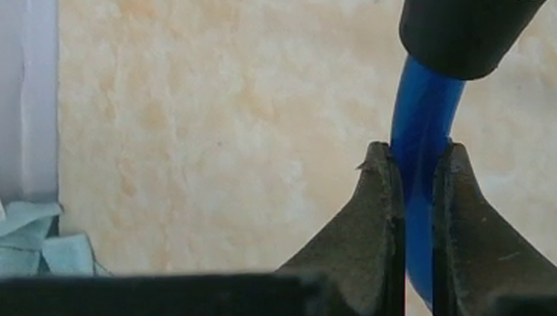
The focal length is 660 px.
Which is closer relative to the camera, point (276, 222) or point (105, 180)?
point (276, 222)

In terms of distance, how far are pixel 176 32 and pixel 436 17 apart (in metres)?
0.409

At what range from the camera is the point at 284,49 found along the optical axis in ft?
1.416

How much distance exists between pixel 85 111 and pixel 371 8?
0.980 feet

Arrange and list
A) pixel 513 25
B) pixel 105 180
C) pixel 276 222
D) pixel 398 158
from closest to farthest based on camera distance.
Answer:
pixel 513 25, pixel 398 158, pixel 276 222, pixel 105 180

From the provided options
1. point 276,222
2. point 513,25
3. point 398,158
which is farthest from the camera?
point 276,222

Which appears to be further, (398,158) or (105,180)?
(105,180)

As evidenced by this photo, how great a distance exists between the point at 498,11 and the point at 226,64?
0.381 m

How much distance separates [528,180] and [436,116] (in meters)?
0.247

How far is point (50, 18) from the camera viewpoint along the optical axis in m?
0.590

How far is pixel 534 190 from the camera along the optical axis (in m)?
0.343

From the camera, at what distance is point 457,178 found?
11.6 centimetres

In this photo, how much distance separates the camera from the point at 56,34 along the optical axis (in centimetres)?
59.0

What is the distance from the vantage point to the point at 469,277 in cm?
7.5

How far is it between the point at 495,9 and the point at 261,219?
0.396m

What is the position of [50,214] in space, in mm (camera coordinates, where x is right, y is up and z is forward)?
(-193, -46, 638)

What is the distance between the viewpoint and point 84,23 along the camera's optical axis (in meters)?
0.560

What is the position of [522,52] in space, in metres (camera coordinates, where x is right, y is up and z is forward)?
(0.128, 0.055, 0.327)

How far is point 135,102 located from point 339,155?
19.3cm

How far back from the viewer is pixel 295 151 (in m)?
0.448

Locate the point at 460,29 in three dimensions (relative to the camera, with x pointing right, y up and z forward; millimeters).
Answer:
(29, 21, 101)

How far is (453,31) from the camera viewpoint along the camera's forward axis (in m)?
0.102
